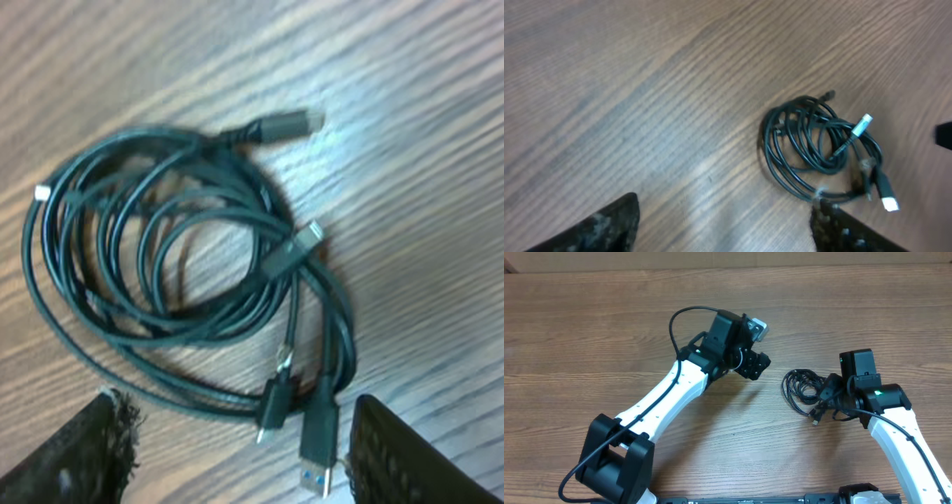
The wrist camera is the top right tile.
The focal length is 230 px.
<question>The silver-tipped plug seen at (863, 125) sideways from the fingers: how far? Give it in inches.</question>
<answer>6.1 inches to the right</answer>
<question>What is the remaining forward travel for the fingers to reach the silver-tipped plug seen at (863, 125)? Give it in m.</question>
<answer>approx. 0.164 meters</answer>
